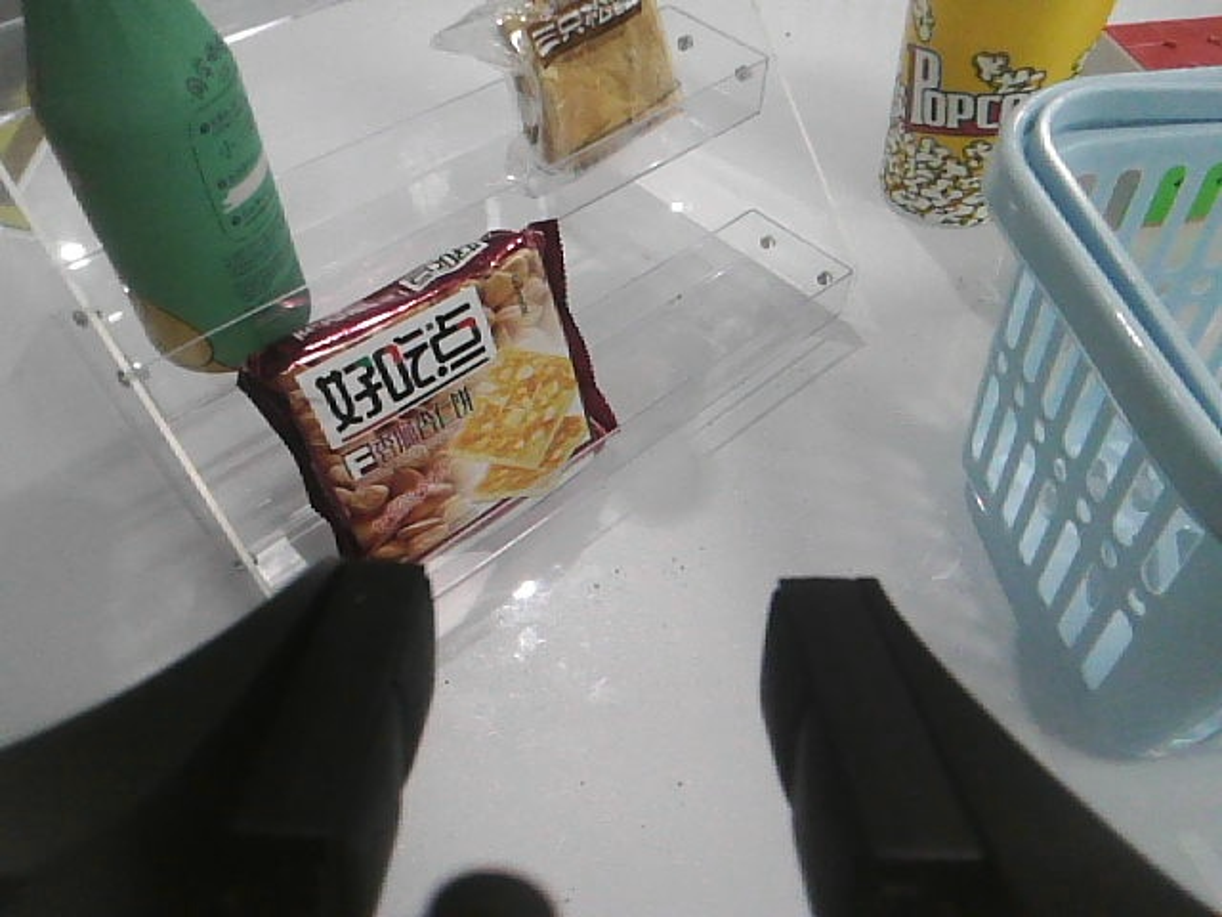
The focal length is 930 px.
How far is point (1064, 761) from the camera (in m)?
0.373
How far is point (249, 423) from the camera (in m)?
0.491
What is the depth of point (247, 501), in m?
0.458
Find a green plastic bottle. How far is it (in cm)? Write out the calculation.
Position in the image: (142, 106)
Edges: (81, 201), (260, 141)
Span in pixels = √((260 - 81)² + (201 - 141)²) = 189 px
Actual span ≈ 6.2 cm
Distance from the camera = focal length · actual span / span in pixels = 930 · 6.2 / 189 = 30.5 cm
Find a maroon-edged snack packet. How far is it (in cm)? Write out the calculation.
Position in the image: (440, 402)
Edges: (302, 476), (575, 327)
Span in pixels = √((575 - 302)² + (476 - 327)²) = 311 px
Actual span ≈ 13.5 cm
Distance from the camera = focal length · actual span / span in pixels = 930 · 13.5 / 311 = 40.4 cm
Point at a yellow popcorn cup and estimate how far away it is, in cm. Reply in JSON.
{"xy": [978, 56], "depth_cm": 50.3}
